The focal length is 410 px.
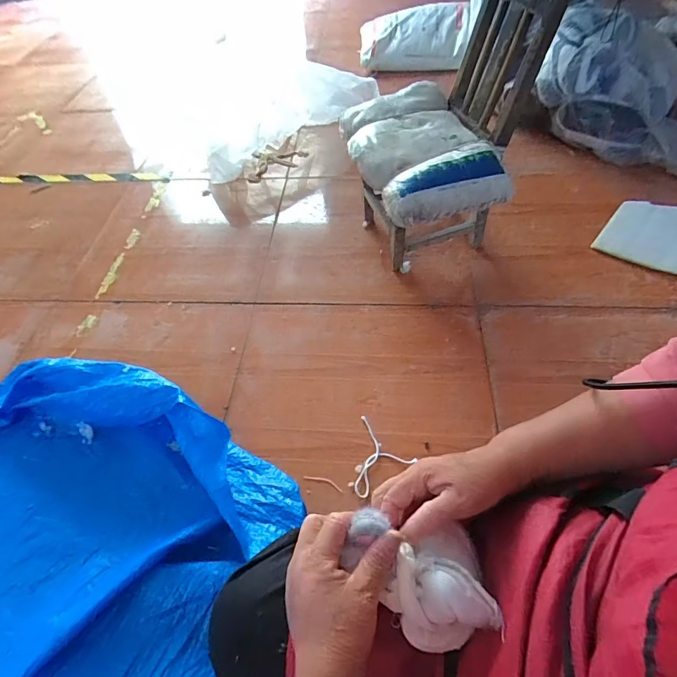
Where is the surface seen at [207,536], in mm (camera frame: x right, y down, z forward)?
(-233, 352, 732)

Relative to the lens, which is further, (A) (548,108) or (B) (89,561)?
(A) (548,108)

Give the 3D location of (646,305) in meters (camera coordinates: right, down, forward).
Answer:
(0.756, -0.082, 1.009)

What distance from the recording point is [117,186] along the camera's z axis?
142.3 cm

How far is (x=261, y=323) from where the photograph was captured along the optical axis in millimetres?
1078

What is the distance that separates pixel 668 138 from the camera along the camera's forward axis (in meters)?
1.307

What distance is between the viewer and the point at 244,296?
3.711 feet

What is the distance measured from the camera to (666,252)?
3.627ft

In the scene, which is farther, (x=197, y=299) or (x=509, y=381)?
(x=197, y=299)

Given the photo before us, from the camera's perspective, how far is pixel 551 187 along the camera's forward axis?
130.8cm

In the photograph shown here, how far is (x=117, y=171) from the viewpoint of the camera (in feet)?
4.980

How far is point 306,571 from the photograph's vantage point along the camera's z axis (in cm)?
33.2

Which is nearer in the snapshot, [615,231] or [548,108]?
[615,231]

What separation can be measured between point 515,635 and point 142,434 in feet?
2.654

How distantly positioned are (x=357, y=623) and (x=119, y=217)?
1409mm

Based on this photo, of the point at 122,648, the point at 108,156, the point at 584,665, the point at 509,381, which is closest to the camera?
the point at 584,665

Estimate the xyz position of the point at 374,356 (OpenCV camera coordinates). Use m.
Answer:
(0.086, 0.043, 0.991)

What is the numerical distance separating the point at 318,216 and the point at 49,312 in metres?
0.834

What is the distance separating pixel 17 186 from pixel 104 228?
1.568ft

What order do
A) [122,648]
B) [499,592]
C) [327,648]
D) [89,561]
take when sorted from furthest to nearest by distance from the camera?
[89,561] > [122,648] > [499,592] > [327,648]

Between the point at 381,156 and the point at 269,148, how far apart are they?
0.813m

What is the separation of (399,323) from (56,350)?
888mm

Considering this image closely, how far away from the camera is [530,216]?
1.239 m
